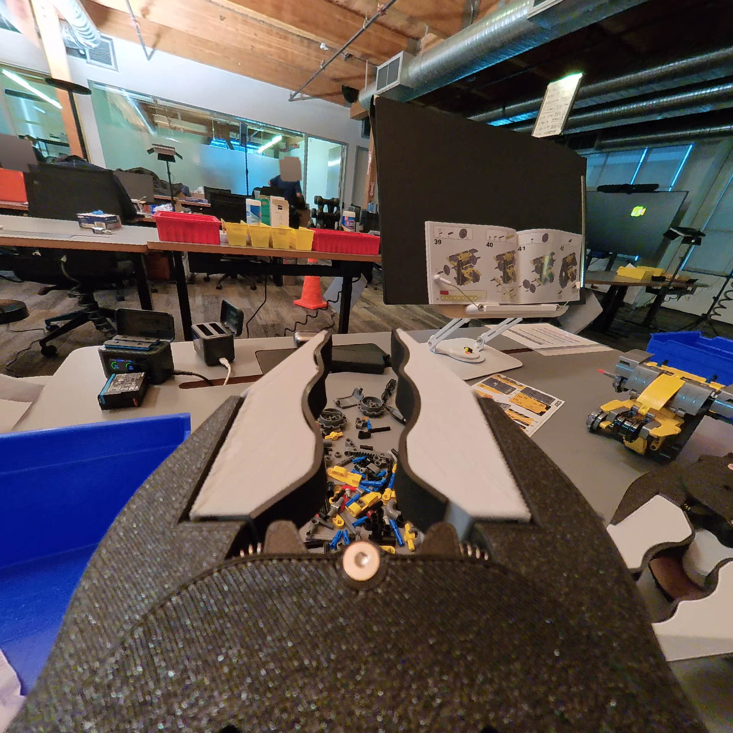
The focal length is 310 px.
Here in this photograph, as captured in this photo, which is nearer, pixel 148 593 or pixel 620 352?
pixel 148 593

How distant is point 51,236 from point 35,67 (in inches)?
218.43

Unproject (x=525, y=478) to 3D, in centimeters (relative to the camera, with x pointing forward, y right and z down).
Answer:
(7.0, 3.6, 2.6)

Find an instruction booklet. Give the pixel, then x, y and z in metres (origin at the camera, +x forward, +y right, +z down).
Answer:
(505, 262), at (0.522, 0.236, -0.177)

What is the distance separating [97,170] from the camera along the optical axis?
1963mm

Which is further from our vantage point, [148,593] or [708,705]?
[708,705]

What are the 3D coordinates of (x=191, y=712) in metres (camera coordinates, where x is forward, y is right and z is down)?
(0.038, -0.021, 0.042)

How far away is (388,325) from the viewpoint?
316.0 centimetres

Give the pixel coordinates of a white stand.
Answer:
(467, 342)

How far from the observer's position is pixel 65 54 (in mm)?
4114

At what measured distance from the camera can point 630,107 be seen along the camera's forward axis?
14.413ft

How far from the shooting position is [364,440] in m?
0.386

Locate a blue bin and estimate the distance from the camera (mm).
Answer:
[78, 497], 216 mm

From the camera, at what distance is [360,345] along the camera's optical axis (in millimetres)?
662

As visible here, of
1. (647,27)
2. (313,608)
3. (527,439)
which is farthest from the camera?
(647,27)

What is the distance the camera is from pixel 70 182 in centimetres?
191.7

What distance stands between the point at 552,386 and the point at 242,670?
0.672 metres

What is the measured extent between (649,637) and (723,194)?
795.5cm

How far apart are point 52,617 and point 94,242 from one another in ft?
5.036

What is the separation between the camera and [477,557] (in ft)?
0.204
